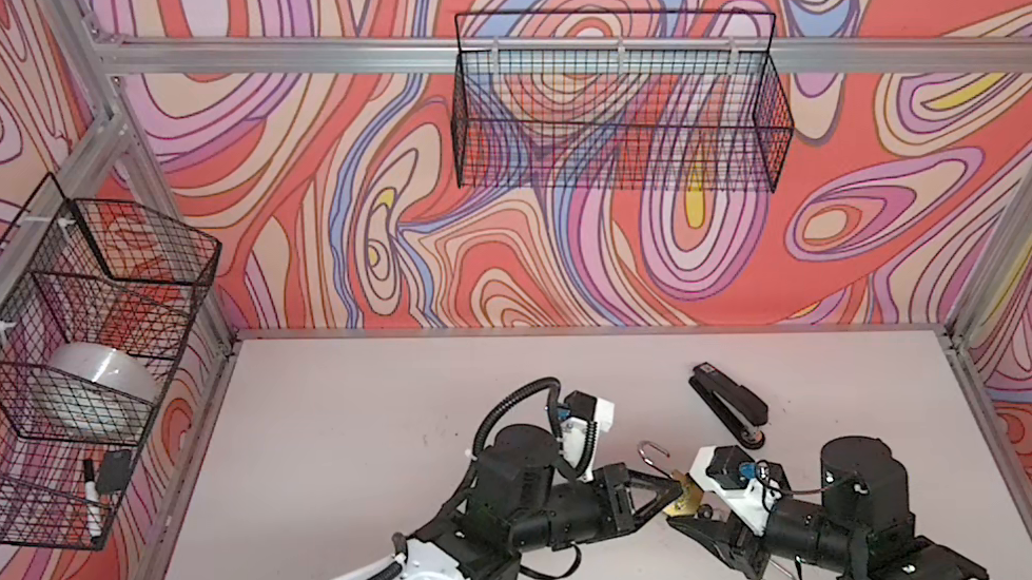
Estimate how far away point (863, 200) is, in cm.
112.2
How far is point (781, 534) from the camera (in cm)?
70.8
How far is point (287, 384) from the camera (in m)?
1.333
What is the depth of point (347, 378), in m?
1.295
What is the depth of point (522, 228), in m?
1.146
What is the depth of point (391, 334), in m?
1.280
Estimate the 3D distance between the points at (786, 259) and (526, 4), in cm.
53.9
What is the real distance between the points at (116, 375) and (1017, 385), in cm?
117.9
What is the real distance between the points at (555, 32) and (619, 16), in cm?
7.9
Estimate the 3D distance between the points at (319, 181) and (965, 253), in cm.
97.1
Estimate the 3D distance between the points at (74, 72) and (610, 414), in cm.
74.8
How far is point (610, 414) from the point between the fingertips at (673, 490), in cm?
10.4
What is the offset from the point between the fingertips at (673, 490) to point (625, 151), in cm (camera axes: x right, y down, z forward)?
-2.7, -43.5, 25.5
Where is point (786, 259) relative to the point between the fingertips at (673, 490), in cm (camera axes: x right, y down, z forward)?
23.4, -31.3, 39.3
